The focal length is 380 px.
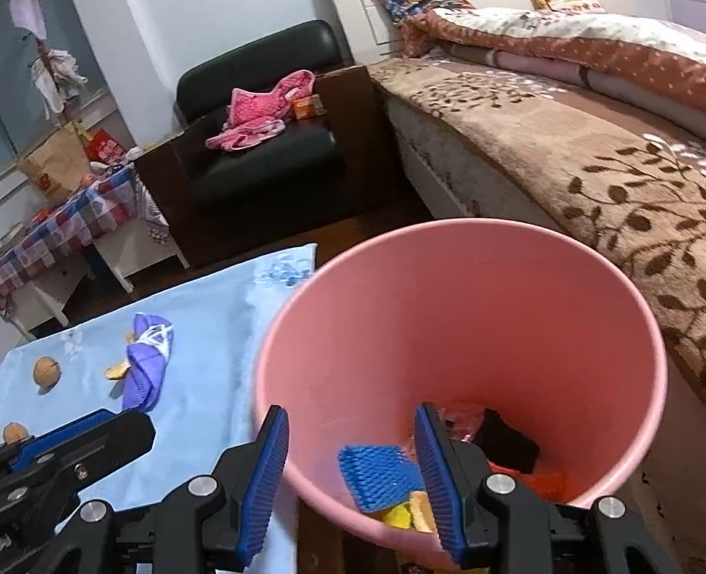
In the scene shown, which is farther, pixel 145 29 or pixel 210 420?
pixel 145 29

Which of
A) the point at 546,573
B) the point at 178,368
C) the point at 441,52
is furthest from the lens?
the point at 441,52

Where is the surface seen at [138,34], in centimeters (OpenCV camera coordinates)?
(-106.1, -129.6, 136.2)

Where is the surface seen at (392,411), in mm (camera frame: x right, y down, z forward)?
(36, 112, 330)

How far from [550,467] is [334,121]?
1185 mm

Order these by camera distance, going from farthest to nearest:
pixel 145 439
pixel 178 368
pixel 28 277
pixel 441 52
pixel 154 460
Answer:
1. pixel 28 277
2. pixel 441 52
3. pixel 178 368
4. pixel 154 460
5. pixel 145 439

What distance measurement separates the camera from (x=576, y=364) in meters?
0.233

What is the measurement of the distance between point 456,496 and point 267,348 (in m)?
0.157

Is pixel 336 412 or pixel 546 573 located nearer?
pixel 546 573

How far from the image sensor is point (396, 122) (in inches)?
44.50

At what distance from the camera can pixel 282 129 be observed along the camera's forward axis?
4.418 ft

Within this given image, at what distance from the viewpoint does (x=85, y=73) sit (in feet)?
4.687

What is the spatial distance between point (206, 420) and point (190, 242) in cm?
133.1

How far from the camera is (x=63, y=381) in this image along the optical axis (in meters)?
0.333

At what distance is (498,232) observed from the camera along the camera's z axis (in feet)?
0.834

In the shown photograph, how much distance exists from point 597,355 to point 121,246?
5.695 feet

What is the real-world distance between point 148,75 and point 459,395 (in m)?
2.023

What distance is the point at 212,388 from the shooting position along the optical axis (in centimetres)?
26.0

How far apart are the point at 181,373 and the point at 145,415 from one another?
16.8cm

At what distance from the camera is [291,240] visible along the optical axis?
1.429m

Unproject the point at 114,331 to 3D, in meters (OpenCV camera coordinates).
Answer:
(-0.263, 0.044, 0.358)

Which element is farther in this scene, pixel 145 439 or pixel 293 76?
pixel 293 76

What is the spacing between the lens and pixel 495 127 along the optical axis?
1.596 ft
